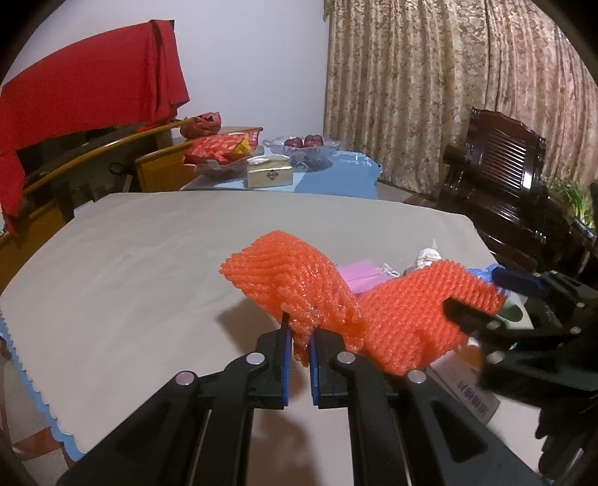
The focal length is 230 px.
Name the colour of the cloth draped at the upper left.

The cloth draped there is red.

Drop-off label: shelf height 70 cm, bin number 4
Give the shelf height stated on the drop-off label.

The shelf height is 70 cm.

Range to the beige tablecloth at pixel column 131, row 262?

roughly 32.9 cm

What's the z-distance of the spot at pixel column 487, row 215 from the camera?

roughly 94.4 cm

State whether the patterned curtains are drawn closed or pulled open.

The patterned curtains are drawn closed.

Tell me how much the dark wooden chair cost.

Can't tell from the photo.

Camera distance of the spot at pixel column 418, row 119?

roughly 161.7 cm

